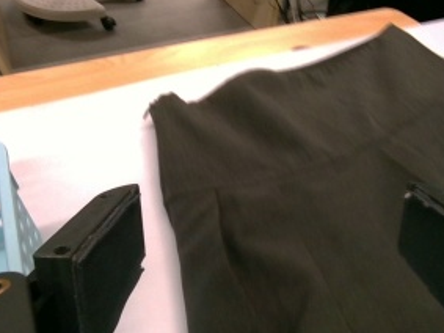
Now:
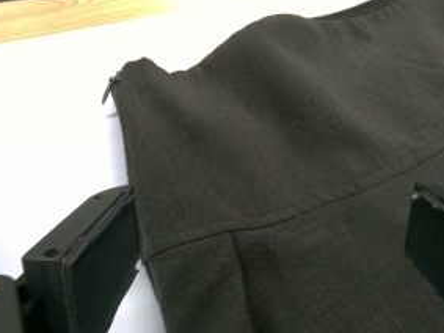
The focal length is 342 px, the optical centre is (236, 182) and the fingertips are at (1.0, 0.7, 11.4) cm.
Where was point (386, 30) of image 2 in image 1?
[335, 79]
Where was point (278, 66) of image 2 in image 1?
[254, 102]
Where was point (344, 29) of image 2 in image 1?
[304, 78]
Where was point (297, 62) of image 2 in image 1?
[266, 99]
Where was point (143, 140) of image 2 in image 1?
[169, 139]
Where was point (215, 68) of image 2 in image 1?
[215, 102]
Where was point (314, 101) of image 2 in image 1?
[275, 123]
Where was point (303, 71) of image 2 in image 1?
[270, 105]
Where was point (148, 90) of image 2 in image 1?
[173, 112]
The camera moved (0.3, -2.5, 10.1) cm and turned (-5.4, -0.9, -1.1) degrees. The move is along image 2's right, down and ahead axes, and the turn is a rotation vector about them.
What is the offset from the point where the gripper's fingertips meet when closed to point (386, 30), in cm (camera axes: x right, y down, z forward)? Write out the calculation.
In image 1: (335, 79)
Lens distortion: small
Without the rotation = (335, 79) rotated by (5.4, 0.9, 1.1) degrees = (347, 44)
Disparity in x = 347 - 386 = -39 px
Pixels from centre = 347 - 236 = 111 px
Depth = (focal length * move right - pixels from centre * move ahead) / disparity = (342 * 0.3 - 111 * 10.1) / (-39) = (102.6 - 1121.1) / (-39) = -1018.5 / (-39) = 26.1 cm
Right of the camera: about 11.7 cm
Down from the camera: about -11.7 cm
From the fingertips = (right, down, depth) - fingertips = (11.7, -11.7, 26.1) - (1.0, 0.7, 11.4) = (10.7, -12.4, 14.7) cm
Between the fingers? no
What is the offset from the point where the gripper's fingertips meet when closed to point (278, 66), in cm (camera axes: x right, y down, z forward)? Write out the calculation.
In image 1: (254, 102)
Lens distortion: too large to triangulate
Depth by eye: about 21.4 cm
Right of the camera = (x - centre x) * depth / focal length = (278 - 236) * 21.4 / 342 = 2.6 cm
Down from the camera = (y - centre y) * depth / focal length = (66 - 182) * 21.4 / 342 = -7.3 cm
From the fingertips = (right, down, depth) - fingertips = (2.6, -7.3, 21.4) - (1.0, 0.7, 11.4) = (1.6, -8.0, 10.0) cm
Between the fingers? no
